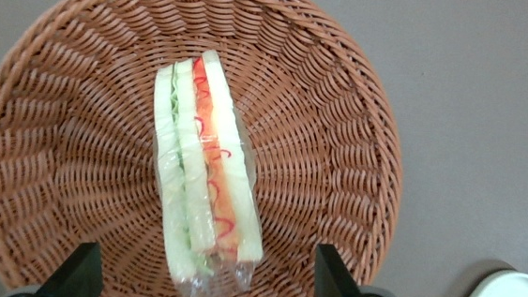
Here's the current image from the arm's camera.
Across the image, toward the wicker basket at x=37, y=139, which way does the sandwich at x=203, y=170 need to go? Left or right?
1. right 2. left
2
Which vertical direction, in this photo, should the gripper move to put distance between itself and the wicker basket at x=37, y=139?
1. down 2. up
1
